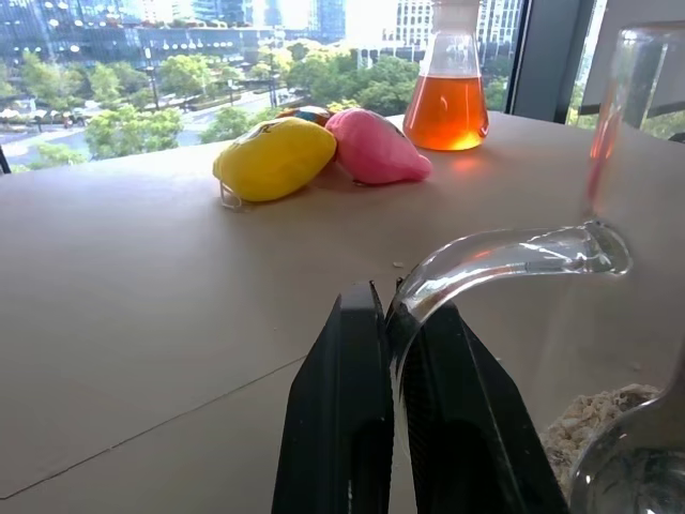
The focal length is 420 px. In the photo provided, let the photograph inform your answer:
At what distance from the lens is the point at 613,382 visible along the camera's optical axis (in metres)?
0.156

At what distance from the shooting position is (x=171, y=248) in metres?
0.283

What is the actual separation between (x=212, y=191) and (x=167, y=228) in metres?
0.077

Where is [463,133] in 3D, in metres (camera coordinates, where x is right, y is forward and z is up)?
(0.131, 0.473, 0.139)

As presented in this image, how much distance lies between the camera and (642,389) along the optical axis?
15.2cm

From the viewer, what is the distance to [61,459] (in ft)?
0.467

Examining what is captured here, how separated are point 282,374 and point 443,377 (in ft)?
0.397

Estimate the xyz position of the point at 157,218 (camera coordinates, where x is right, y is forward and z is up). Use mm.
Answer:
(-145, 329, 31)

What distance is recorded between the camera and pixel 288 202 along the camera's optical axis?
355 millimetres

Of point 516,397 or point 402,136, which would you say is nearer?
point 516,397

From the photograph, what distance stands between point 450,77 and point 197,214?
0.296 metres

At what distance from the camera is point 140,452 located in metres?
0.144

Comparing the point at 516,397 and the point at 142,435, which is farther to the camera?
the point at 142,435

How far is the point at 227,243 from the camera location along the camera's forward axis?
289mm

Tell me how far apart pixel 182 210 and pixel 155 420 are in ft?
0.721

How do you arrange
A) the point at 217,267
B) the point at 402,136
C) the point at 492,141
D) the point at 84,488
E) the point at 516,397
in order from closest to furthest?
the point at 516,397
the point at 84,488
the point at 217,267
the point at 402,136
the point at 492,141

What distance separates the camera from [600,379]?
158mm

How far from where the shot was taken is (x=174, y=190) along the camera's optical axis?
38.2 cm

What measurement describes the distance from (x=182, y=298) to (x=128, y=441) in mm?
93

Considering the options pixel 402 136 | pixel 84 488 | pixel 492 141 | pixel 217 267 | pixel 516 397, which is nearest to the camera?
pixel 516 397

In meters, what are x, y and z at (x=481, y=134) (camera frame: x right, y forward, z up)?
(0.153, 0.485, 0.141)

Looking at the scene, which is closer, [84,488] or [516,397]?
[516,397]

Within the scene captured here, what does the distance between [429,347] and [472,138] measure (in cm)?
45.6
